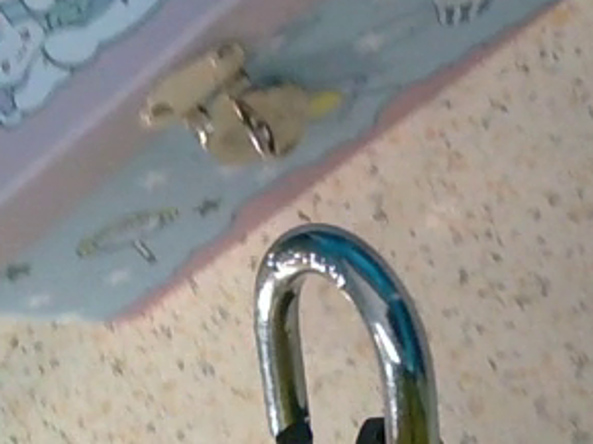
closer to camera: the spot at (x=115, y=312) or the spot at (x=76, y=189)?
The nearer to the camera, of the spot at (x=115, y=312) and the spot at (x=76, y=189), is the spot at (x=76, y=189).
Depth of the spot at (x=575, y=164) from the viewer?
The picture puts the spot at (x=575, y=164) at a depth of 172 mm.
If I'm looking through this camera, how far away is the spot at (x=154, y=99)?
The camera is separated from the spot at (x=154, y=99) by 144 mm.
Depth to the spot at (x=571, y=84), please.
As far as I can tell, the spot at (x=571, y=84) is 176 mm from the camera.
